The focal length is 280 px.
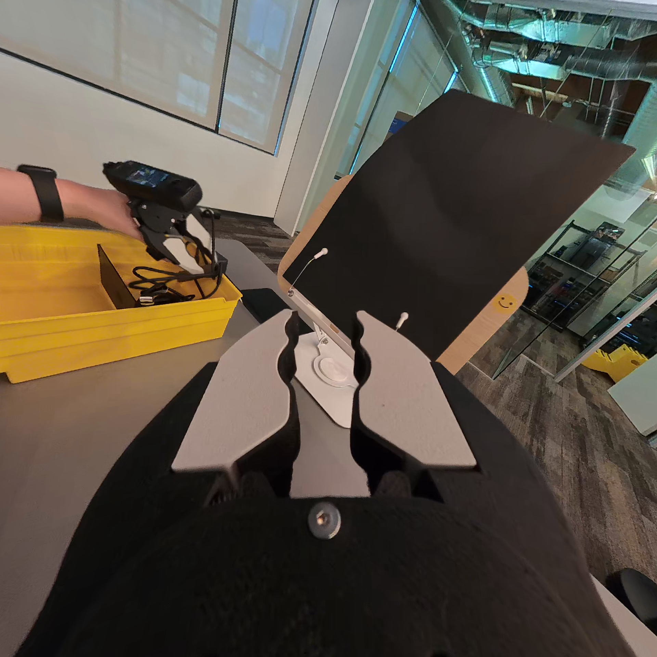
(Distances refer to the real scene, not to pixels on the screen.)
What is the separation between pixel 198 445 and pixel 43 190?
45.5 cm

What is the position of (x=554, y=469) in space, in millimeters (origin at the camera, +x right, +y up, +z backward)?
(1496, -934, -1824)

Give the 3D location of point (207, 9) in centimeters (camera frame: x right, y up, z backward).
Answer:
(-94.7, 249.0, -215.1)

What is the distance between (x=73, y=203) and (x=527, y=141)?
61.7 centimetres

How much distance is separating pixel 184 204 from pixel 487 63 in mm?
5012

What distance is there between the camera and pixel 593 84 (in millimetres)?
3849

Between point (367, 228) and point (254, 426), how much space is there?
1.350 feet

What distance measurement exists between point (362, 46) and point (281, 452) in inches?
159.08

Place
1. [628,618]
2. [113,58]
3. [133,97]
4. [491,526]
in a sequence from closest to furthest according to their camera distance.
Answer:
[491,526]
[628,618]
[113,58]
[133,97]

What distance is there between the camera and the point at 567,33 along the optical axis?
244.9cm

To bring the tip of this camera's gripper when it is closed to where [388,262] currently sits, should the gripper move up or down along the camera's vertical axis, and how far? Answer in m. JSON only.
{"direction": "up", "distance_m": 0.091}

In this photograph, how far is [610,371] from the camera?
406.8 centimetres

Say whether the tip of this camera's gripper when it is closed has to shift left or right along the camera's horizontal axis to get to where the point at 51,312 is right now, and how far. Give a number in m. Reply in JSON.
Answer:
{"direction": "left", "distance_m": 0.414}

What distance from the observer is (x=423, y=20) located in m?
3.449

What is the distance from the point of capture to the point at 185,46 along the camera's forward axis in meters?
2.195

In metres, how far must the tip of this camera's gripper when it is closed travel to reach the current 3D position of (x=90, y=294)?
0.521

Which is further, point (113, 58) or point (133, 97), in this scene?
point (133, 97)

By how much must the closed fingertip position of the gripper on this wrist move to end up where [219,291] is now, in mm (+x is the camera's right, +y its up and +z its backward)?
(-198, 62, -360)

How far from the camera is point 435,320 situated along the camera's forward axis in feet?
1.207

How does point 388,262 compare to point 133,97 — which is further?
point 133,97

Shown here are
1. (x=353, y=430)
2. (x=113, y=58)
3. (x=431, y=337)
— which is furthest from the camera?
(x=113, y=58)

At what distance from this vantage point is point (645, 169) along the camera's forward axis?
14.307 feet

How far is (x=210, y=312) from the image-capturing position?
0.440m

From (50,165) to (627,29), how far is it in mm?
4553

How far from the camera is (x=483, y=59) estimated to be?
3457 millimetres

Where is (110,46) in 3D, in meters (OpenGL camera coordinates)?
(-1.534, 1.985, -1.942)
